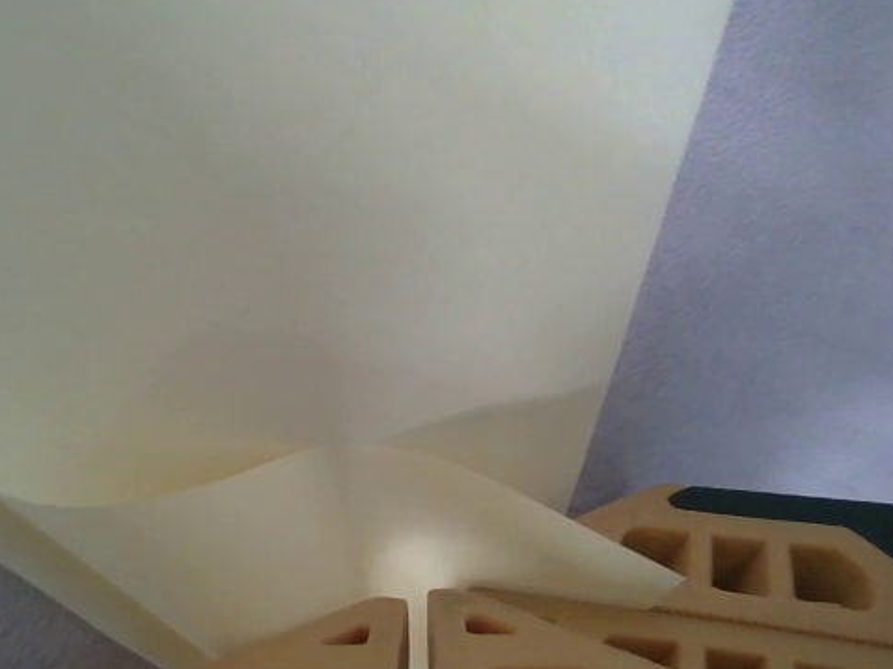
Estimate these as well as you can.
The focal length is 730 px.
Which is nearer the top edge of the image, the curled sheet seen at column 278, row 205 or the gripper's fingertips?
the curled sheet seen at column 278, row 205
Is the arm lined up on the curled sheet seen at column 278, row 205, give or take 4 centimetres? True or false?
false
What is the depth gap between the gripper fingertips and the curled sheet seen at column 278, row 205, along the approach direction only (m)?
0.007
